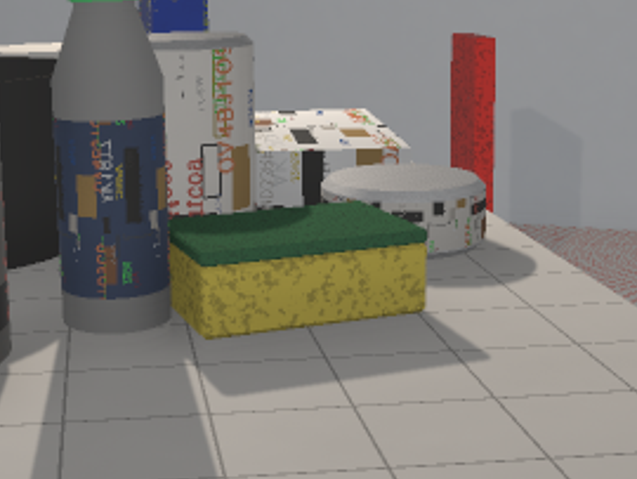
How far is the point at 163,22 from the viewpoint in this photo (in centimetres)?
76.1

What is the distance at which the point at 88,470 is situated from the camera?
356 millimetres

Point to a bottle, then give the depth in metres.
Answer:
(109,159), 0.464 metres

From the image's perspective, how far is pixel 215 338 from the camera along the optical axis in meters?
0.48

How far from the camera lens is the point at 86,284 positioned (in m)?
0.48

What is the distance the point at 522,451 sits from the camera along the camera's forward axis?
0.38 m

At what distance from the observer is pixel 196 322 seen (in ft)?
1.57

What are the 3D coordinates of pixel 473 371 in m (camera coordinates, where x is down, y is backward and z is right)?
(0.048, -0.443, 0.056)

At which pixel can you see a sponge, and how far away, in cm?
(296, 267), 48.2 cm

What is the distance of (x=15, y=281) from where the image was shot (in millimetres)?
557

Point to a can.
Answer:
(418, 201)

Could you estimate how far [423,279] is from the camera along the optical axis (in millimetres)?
507

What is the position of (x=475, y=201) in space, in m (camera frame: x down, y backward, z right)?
(-0.019, -0.603, 0.078)
